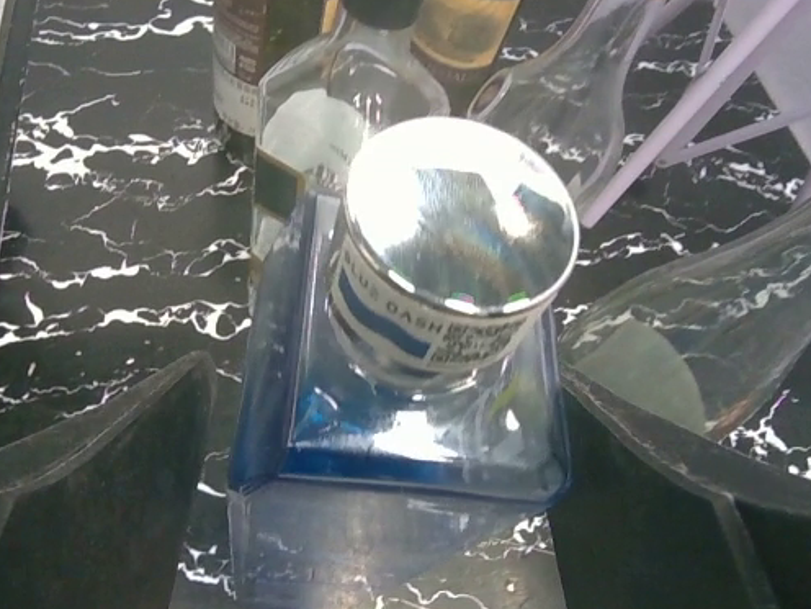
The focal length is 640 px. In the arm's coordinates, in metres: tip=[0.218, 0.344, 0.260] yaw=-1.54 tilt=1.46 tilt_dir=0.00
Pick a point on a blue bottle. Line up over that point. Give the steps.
Blue bottle: pixel (401, 436)
Spot straight below the gripper: (368, 368)
Error right in the image ≈ -0.002 m
Error up in the image ≈ -0.029 m
Image right, in the arm's axes = (cos(yaw), sin(yaw)) = (cos(-1.54), sin(-1.54)) = (0.031, -1.000)
Image up, in the arm's axes = (-sin(yaw), cos(yaw)) = (1.000, 0.031)
Move = error right · image right + error up · image up = -0.002 · (0.031, -1.000) + (-0.029) · (1.000, 0.031) = (-0.029, 0.001) m
New position = tip + move = (0.218, 0.344) + (-0.029, 0.001) = (0.189, 0.345) m
Length of the move = √((-0.029)² + 0.001²) = 0.029 m
Lined up before the move (within 0.02 m)? 0.029 ≥ 0.02, so no
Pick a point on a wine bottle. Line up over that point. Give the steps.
Wine bottle: pixel (353, 81)
Spot straight below the gripper: (368, 368)
Error right in the image ≈ -0.002 m
Error up in the image ≈ 0.129 m
Image right, in the arm's axes = (cos(yaw), sin(yaw)) = (cos(-1.54), sin(-1.54)) = (0.031, -1.000)
Image up, in the arm's axes = (-sin(yaw), cos(yaw)) = (1.000, 0.031)
Move = error right · image right + error up · image up = -0.002 · (0.031, -1.000) + 0.129 · (1.000, 0.031) = (0.129, 0.006) m
New position = tip + move = (0.218, 0.344) + (0.129, 0.006) = (0.347, 0.350) m
Length of the move = √(0.129² + 0.006²) = 0.129 m
Lined up before the move (within 0.02 m)? 0.129 ≥ 0.02, so no
